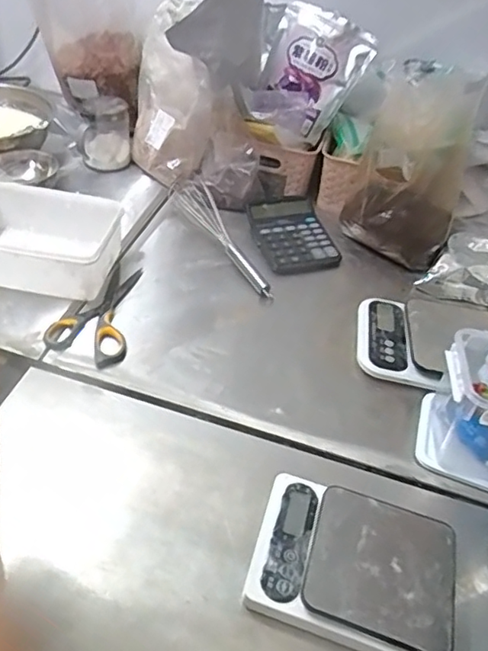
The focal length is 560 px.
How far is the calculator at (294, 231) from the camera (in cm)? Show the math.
Opposite edges: (270, 200), (309, 272)
True size across the line of sight ≈ 13.3 cm
Size in the image = √((309 − 270)² + (272 − 200)²) = 82 px
Distance = focal length × true size ÷ size in the image = 560 × 13.3 ÷ 82 = 90.8 cm
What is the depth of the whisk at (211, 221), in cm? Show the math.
Opposite edges: (185, 180), (264, 298)
True size across the line of sight ≈ 22.4 cm
Size in the image = √((264 − 185)² + (298 − 180)²) = 142 px
Distance = focal length × true size ÷ size in the image = 560 × 22.4 ÷ 142 = 88.3 cm
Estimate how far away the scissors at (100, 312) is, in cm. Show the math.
Opposite edges: (119, 266), (98, 368)
True size across the line of sight ≈ 13.9 cm
Size in the image = √((119 − 98)² + (368 − 266)²) = 104 px
Distance = focal length × true size ÷ size in the image = 560 × 13.9 ÷ 104 = 74.8 cm
